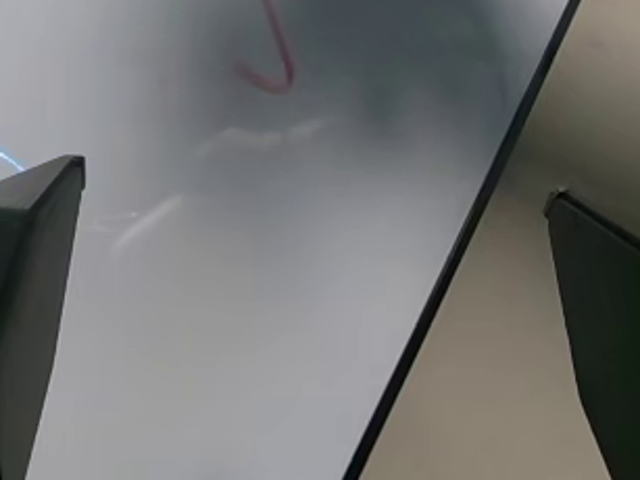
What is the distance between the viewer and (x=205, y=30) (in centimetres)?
22.2

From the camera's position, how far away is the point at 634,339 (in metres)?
0.10

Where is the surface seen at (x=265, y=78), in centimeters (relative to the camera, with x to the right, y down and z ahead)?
(-1.6, -4.6, 23.3)

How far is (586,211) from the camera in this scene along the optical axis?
115 millimetres

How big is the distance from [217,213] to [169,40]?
0.05m

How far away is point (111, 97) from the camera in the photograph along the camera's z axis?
0.21 meters

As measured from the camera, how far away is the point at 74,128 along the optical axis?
20.0 cm

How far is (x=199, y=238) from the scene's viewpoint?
222 millimetres

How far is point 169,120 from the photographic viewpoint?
0.22 metres

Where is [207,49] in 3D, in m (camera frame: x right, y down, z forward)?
(-0.031, -0.053, 0.222)

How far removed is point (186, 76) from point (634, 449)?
0.506 feet

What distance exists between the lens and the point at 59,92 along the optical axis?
198 mm

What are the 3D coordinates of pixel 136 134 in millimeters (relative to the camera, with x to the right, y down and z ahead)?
(-48, -27, 211)

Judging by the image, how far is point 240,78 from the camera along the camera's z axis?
0.750 feet
